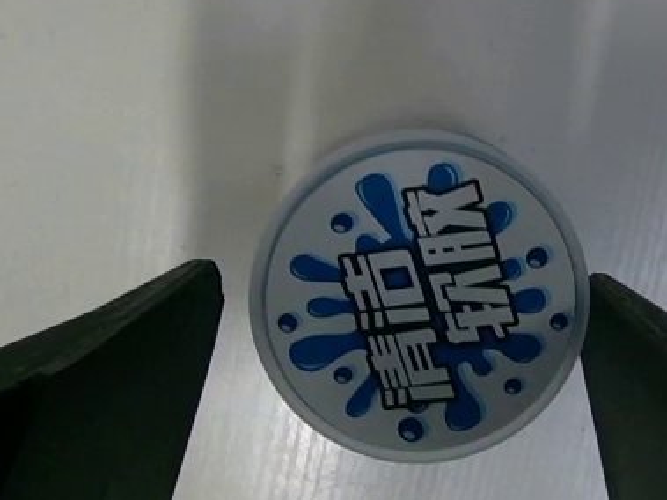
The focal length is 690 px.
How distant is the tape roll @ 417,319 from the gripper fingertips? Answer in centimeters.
1.6 centimeters
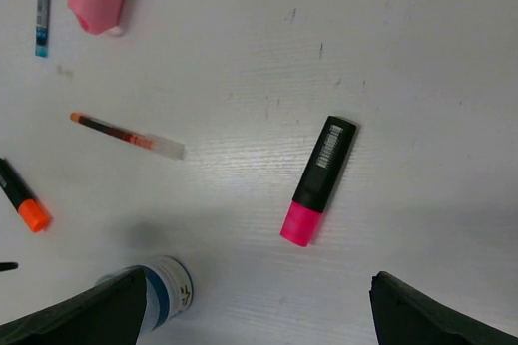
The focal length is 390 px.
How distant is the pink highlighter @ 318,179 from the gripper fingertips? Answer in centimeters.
17.3 centimeters
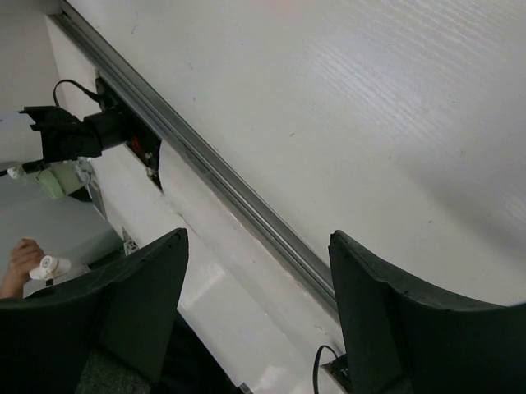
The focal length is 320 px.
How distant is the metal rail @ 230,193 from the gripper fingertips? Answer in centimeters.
30.3 centimeters
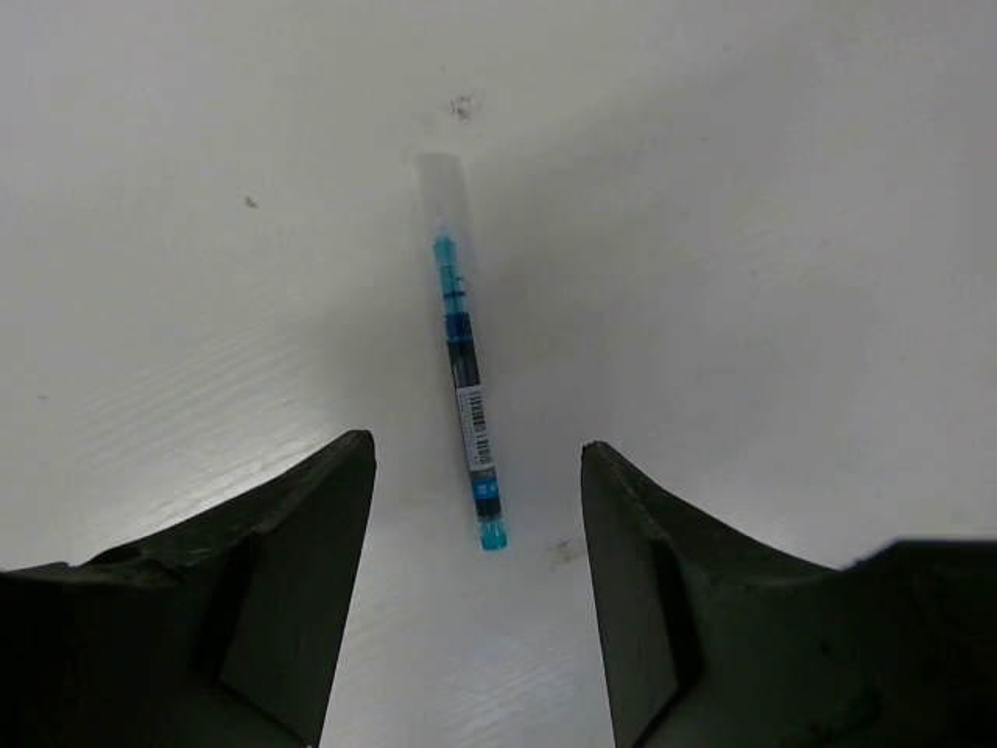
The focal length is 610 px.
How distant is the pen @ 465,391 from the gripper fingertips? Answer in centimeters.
7.0 centimeters
